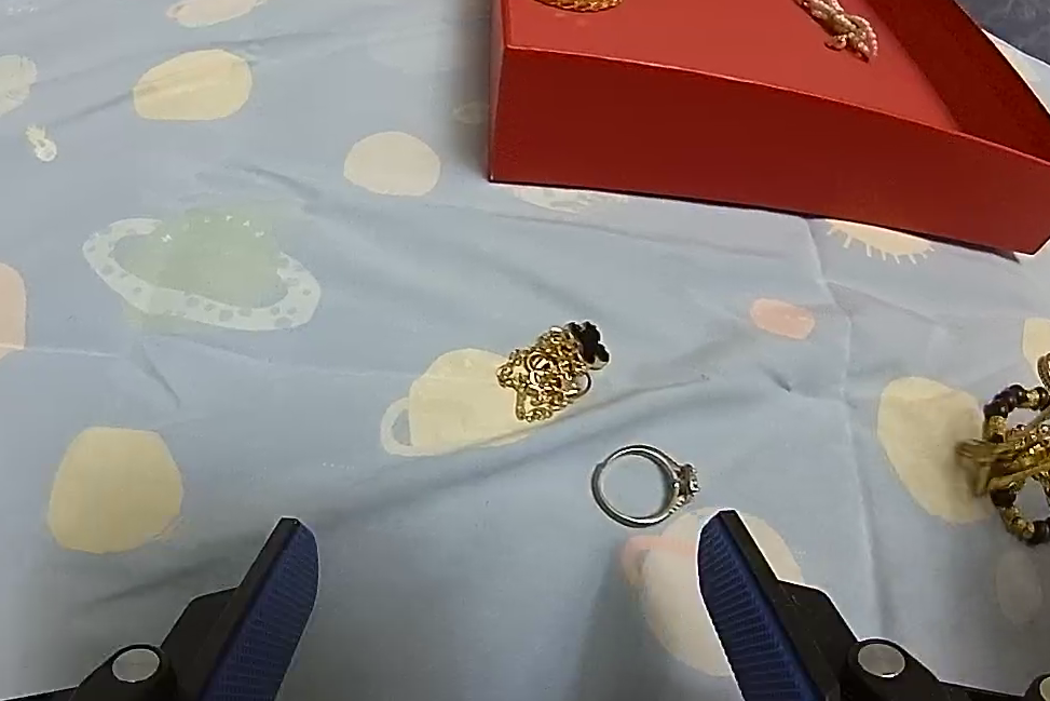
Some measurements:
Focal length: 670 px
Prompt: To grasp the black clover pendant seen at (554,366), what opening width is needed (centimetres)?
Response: Approx. 1.9 centimetres.

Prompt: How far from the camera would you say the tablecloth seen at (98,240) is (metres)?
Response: Approx. 0.168 metres.

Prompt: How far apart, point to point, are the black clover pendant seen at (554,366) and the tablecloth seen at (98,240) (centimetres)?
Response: Approx. 13.7 centimetres.

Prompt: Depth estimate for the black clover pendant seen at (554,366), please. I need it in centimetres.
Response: Approx. 16.8 centimetres.

